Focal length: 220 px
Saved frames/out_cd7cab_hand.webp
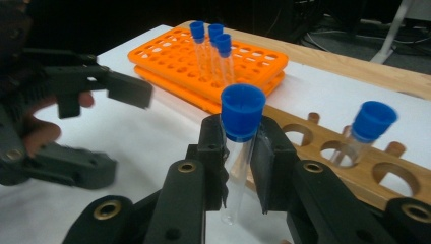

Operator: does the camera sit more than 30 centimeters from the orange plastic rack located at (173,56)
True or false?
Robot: True
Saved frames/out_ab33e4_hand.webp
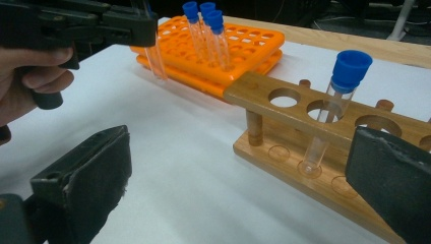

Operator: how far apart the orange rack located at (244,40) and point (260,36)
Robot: 2.4 centimeters
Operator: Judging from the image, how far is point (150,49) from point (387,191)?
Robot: 19.5 centimeters
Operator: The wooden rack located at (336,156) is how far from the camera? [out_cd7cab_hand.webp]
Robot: 13.8 centimeters
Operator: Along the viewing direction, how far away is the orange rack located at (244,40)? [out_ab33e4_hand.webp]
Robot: 32.0 centimeters
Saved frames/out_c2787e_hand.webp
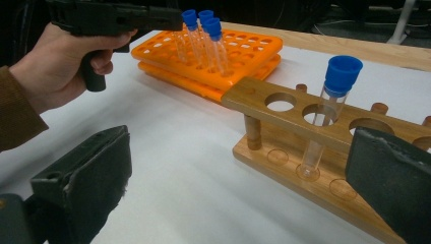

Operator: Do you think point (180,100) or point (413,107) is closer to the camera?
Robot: Point (413,107)
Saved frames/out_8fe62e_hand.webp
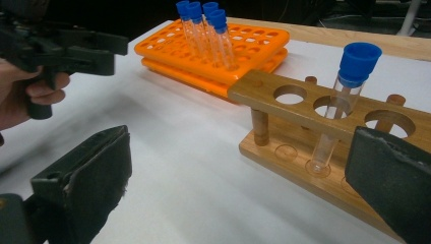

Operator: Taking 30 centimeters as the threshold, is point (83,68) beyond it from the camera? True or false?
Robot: False
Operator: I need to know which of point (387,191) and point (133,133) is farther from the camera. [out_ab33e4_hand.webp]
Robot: Point (133,133)
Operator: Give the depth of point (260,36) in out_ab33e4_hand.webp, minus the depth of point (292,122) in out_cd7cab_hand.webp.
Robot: 14.9 centimeters
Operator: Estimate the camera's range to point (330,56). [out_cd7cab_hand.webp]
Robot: 41.7 centimeters
